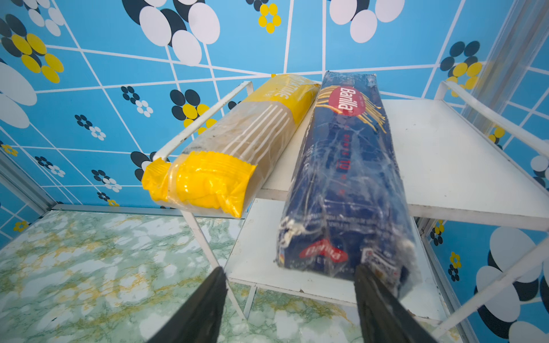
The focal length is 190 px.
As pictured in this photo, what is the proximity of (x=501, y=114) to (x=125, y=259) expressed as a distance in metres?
0.841

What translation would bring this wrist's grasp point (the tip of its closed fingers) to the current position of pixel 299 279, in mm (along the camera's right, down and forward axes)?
(14, 95, 170)

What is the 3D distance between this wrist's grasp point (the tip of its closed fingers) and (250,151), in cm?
7.6

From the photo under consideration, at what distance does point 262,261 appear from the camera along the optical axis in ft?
0.939

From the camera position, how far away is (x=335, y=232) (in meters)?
0.079

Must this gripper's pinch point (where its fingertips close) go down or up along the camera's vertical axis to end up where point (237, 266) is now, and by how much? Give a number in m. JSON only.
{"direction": "down", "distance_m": 0.088}

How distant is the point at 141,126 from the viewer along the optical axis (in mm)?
467

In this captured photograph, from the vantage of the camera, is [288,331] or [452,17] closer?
[452,17]

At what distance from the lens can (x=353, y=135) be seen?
124 mm

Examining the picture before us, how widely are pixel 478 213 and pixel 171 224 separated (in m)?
0.643

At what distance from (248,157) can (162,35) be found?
0.375 meters

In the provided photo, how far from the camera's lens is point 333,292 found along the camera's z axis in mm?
249

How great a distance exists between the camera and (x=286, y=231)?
7.9 centimetres

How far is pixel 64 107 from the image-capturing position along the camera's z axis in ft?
1.496

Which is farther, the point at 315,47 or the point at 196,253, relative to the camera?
the point at 196,253

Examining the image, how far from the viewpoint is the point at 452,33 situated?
11.87 inches

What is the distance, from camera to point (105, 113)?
45.5cm

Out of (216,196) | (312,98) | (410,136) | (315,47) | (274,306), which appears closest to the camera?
(216,196)

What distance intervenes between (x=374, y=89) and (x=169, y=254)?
559mm

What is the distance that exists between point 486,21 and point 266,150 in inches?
15.58

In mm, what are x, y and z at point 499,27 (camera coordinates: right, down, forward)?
(318, -200, 291)

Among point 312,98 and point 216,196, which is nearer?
point 216,196

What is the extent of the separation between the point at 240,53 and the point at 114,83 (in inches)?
11.50

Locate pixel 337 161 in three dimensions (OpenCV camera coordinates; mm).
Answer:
(25, -3, 103)

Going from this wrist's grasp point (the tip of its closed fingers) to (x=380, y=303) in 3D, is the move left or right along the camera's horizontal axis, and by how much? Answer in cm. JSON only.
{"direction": "right", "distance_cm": 3.2}

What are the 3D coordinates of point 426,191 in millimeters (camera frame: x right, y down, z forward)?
(100, 17, 142)

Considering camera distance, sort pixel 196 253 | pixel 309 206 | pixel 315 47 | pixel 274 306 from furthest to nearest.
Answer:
pixel 196 253 → pixel 274 306 → pixel 315 47 → pixel 309 206
